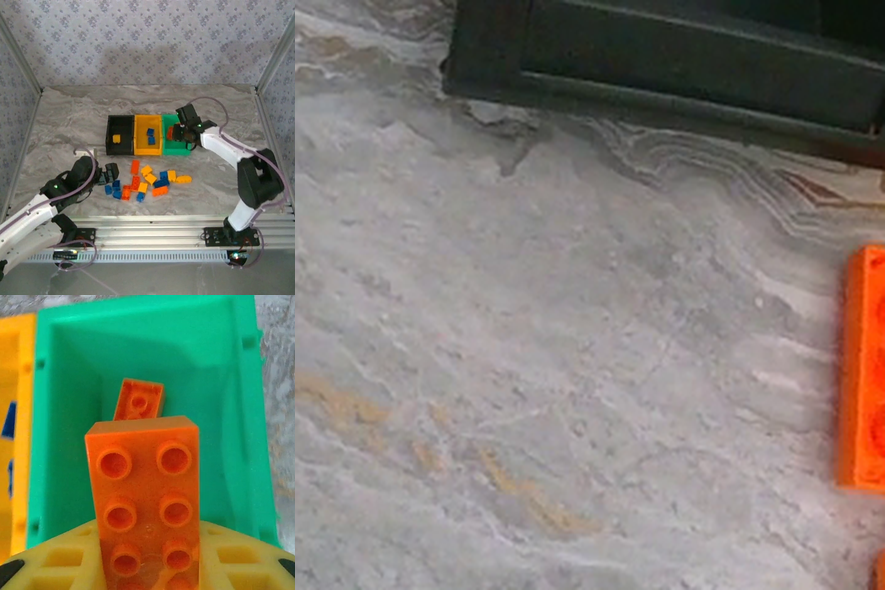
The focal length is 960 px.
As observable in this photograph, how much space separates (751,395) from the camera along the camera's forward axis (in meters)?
0.24

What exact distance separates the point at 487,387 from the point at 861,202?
0.396ft

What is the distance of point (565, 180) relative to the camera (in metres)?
0.24

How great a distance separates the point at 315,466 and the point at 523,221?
2.98 inches

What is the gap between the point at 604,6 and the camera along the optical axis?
0.690 feet

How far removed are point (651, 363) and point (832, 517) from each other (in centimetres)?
6.1

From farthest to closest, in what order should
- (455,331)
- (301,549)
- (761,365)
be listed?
1. (761,365)
2. (455,331)
3. (301,549)

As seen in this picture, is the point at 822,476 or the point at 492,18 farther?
the point at 822,476

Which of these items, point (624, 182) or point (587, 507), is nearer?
point (587, 507)

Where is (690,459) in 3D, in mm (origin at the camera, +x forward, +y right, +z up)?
(233, 25, -40)

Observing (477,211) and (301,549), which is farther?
(477,211)

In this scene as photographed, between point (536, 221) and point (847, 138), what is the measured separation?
0.260ft

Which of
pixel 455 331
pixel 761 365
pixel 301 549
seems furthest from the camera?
pixel 761 365

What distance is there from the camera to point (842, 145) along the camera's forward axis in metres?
0.24

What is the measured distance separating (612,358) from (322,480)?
72 millimetres

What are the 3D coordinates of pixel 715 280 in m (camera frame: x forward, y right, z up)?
(0.249, 0.033, 0.004)

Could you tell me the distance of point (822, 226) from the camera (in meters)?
0.26

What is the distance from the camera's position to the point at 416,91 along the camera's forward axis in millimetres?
240

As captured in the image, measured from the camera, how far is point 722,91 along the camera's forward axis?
22.5 cm

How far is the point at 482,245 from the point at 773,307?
78 millimetres

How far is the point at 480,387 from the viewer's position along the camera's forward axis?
22.3cm

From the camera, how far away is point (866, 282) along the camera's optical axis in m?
0.25

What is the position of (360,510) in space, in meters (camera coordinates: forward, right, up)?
(0.208, -0.049, -0.046)
